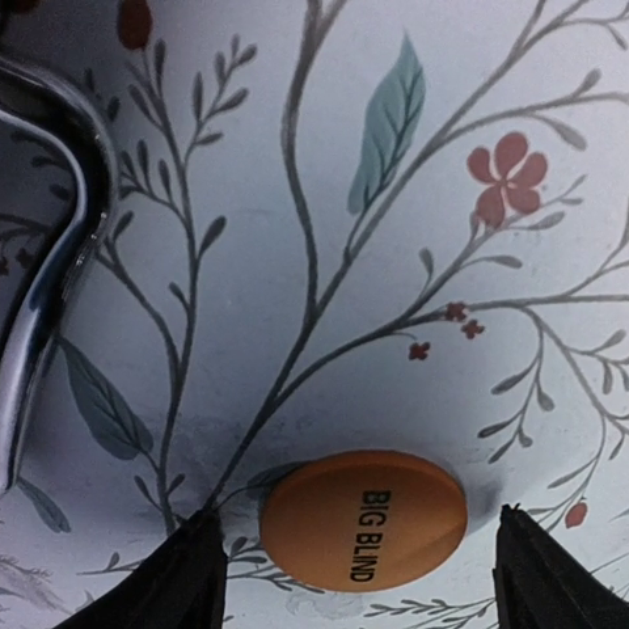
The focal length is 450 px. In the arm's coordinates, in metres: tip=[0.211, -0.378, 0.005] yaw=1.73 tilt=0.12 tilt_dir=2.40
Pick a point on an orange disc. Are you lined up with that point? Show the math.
Orange disc: at (358, 520)
Spot straight below the gripper: (360, 534)
Offset right in the image ~ -0.001 m
Offset up in the image ~ 0.006 m
Image right, in the arm's axes = (cos(yaw), sin(yaw)) = (cos(1.73), sin(1.73)) = (-0.159, 0.987)
Image up, in the arm's axes = (-sin(yaw), cos(yaw)) = (-0.987, -0.159)
Move = offset right * image right + offset up * image up = -0.001 * (-0.159, 0.987) + 0.006 * (-0.987, -0.159) = (-0.006, -0.002) m
Goal = tip + move = (0.211, -0.378) + (-0.006, -0.002) = (0.205, -0.380) m
Distance to move = sqrt((-0.006)**2 + (-0.002)**2) = 0.006 m
Lined up (within 0.02 m)? 0.006 < 0.02, so yes
